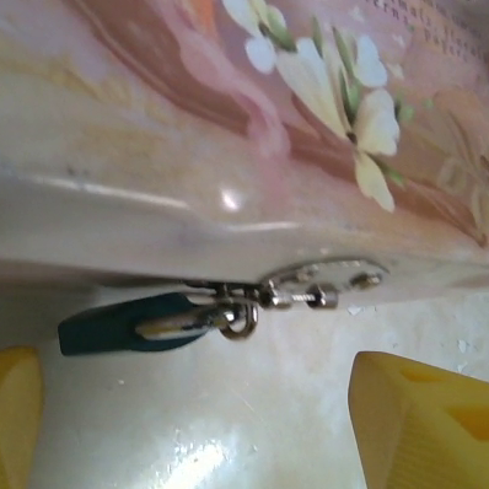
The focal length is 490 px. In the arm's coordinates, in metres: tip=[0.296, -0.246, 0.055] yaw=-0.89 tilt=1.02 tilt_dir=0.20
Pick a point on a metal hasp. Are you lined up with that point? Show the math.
Metal hasp: at (323, 283)
Where the gripper would land, going straight down: (99, 381)
Offset right in the picture ≈ 0.008 m
Offset up in the picture ≈ 0.014 m
Picture right, in the arm's axes = (cos(yaw), sin(yaw)) = (cos(-0.89), sin(-0.89)) = (0.629, -0.777)
Picture up, in the arm's axes = (-sin(yaw), cos(yaw)) = (0.777, 0.629)
Move = offset right × picture right + offset up × picture up = 0.008 × (0.629, -0.777) + 0.014 × (0.777, 0.629) = (0.016, 0.003) m
Target = tip + move = (0.296, -0.246) + (0.016, 0.003) = (0.312, -0.243) m
Distance to move = √(0.016² + 0.003²) = 0.016 m
Lined up (within 0.02 m)? 0.016 < 0.02, so yes
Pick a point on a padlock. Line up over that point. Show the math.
Padlock: at (121, 323)
Where the gripper would land, going straight down: (99, 381)
Offset right in the picture ≈ -0.012 m (measured parallel to the ground, though from here the point appears right of the landing spot)
Offset up in the picture ≈ 0.009 m
Picture right, in the arm's axes = (cos(yaw), sin(yaw)) = (cos(-0.89), sin(-0.89)) = (0.629, -0.777)
Picture up, in the arm's axes = (-sin(yaw), cos(yaw)) = (0.777, 0.629)
Move = offset right × picture right + offset up × picture up = -0.012 × (0.629, -0.777) + 0.009 × (0.777, 0.629) = (-0.001, 0.015) m
Target = tip + move = (0.296, -0.246) + (-0.001, 0.015) = (0.295, -0.231) m
Distance to move = √((-0.001)² + 0.015²) = 0.015 m
Lined up before moving (within 0.02 m)? 0.015 < 0.02, so yes
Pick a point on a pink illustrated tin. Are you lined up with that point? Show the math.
Pink illustrated tin: at (175, 85)
Where the gripper would land, going straight down: (99, 381)
Offset right in the picture ≈ -0.035 m (measured parallel to the ground, though from here the point appears right of the landing spot)
Offset up in the picture ≈ 0.026 m
Picture right, in the arm's axes = (cos(yaw), sin(yaw)) = (cos(-0.89), sin(-0.89)) = (0.629, -0.777)
Picture up, in the arm's axes = (-sin(yaw), cos(yaw)) = (0.777, 0.629)
Move = offset right × picture right + offset up × picture up = -0.035 × (0.629, -0.777) + 0.026 × (0.777, 0.629) = (-0.002, 0.044) m
Target = tip + move = (0.296, -0.246) + (-0.002, 0.044) = (0.294, -0.202) m
Distance to move = √((-0.002)² + 0.044²) = 0.044 m
Lined up (within 0.02 m)? 0.044 ≥ 0.02, so no
